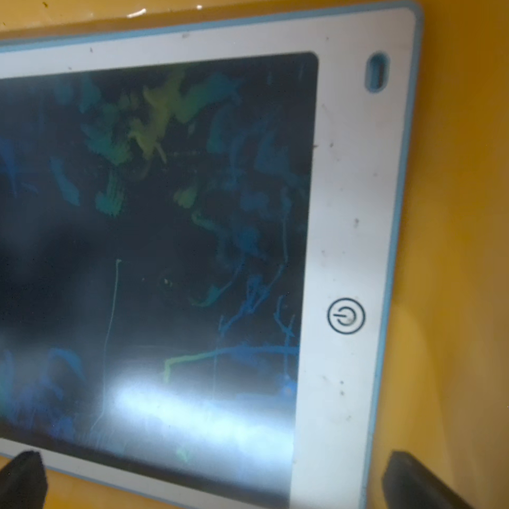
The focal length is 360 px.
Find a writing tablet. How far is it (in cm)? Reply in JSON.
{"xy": [73, 260], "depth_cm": 12.9}
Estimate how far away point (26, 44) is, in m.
0.116
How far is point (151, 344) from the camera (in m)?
0.126
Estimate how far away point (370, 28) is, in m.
0.088
